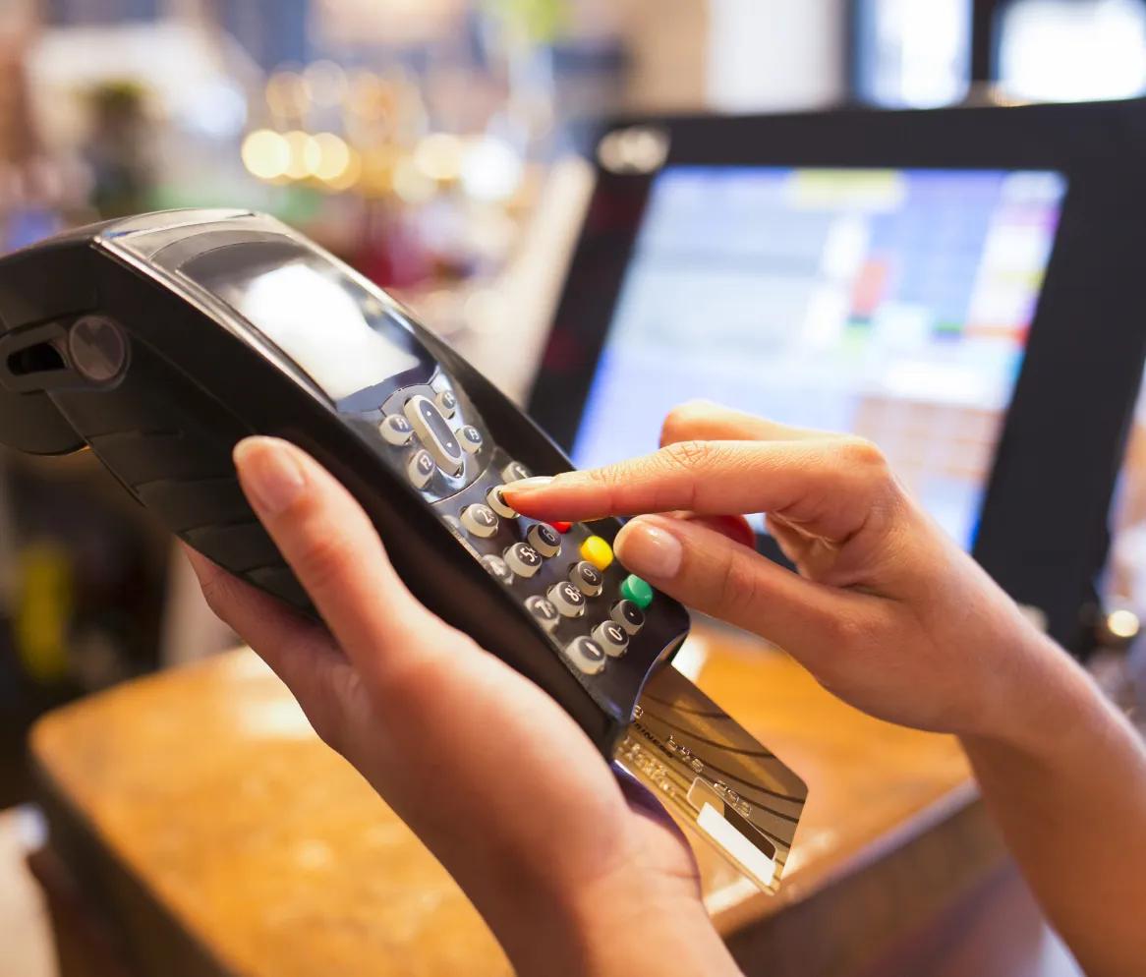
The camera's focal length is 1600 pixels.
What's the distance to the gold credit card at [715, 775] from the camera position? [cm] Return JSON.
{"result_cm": 35.4}
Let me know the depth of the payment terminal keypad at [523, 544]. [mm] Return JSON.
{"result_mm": 349}
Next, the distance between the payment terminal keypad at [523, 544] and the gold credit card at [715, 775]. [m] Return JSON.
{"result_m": 0.067}
